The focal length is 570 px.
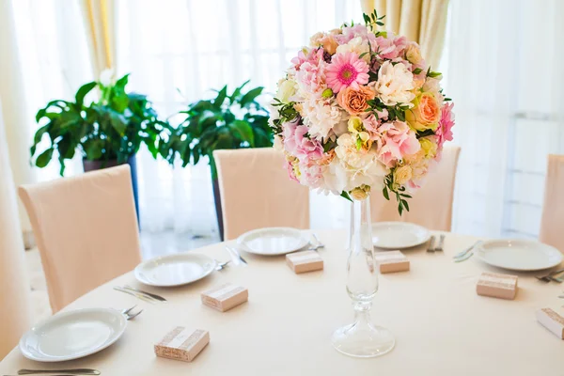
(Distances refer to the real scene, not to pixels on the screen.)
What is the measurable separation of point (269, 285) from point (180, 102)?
2.63 metres

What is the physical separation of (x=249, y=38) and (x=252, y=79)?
0.26 meters

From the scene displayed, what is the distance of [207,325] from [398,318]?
45 centimetres

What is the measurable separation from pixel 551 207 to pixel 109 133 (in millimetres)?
2487

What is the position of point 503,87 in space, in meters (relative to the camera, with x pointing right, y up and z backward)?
(1.13, 0.51, -2.93)

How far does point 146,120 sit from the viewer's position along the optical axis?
12.1ft

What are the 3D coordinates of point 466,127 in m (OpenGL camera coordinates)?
(1.00, 0.33, -3.10)

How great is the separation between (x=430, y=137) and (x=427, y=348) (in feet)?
1.47

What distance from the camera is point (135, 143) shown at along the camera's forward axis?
3.56 metres

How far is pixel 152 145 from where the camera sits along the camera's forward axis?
370 centimetres

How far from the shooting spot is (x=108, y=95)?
3.68 m

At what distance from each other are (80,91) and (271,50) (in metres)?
1.19

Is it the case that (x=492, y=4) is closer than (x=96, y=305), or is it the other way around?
(x=96, y=305)

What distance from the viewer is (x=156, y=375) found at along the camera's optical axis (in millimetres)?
1148

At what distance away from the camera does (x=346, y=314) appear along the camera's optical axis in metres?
1.39

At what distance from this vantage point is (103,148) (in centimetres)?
365

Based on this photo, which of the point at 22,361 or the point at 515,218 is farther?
the point at 515,218

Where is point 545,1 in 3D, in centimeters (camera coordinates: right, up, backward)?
(125, 89, -272)

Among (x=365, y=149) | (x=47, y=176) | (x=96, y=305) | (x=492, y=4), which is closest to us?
(x=365, y=149)

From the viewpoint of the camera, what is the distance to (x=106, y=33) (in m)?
3.93

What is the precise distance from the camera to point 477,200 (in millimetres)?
3213

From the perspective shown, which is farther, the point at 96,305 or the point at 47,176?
the point at 47,176

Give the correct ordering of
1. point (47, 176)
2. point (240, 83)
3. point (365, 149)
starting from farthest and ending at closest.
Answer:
point (47, 176) → point (240, 83) → point (365, 149)
